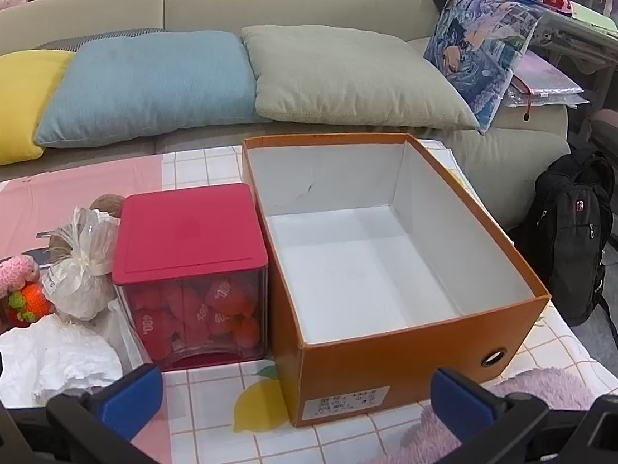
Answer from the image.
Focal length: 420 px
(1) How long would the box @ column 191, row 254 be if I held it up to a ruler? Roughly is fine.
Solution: It measures roughly 166 millimeters.
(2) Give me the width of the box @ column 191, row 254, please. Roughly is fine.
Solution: Just about 114 millimeters.
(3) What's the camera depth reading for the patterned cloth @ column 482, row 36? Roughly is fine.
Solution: It's 815 millimeters away.
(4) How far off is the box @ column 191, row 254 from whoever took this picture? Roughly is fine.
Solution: Depth: 319 millimeters.
